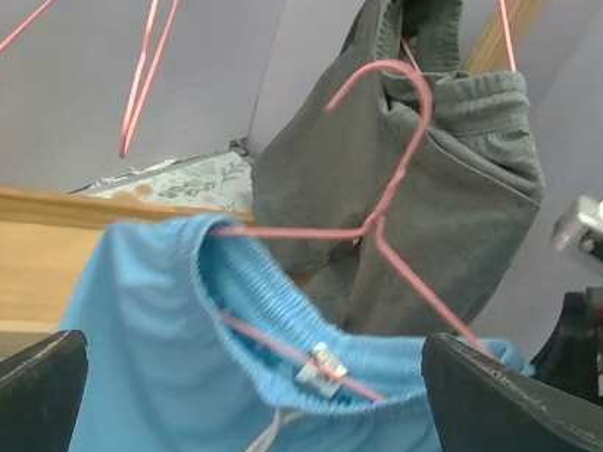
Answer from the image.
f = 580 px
Query: Compare the depth of the spot at pixel (494, 283) and the spot at pixel (375, 220); which is closer to the camera?
Result: The spot at pixel (494, 283)
Query: In this picture, how far from the camera is the spot at pixel (99, 5)?
Result: About 73.2 cm
Query: What distance is the spot at pixel (11, 75) from the camera at?
Result: About 69.9 cm
Query: How far away does the spot at pixel (115, 308) sit from the point where this was shot?
Result: About 44.8 cm
